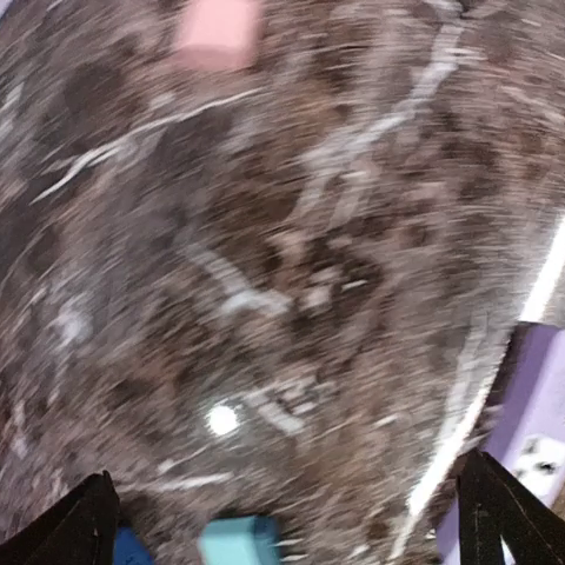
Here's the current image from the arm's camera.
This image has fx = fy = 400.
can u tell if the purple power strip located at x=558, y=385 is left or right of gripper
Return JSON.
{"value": "right"}
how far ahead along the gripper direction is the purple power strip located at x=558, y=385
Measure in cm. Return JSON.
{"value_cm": 8}
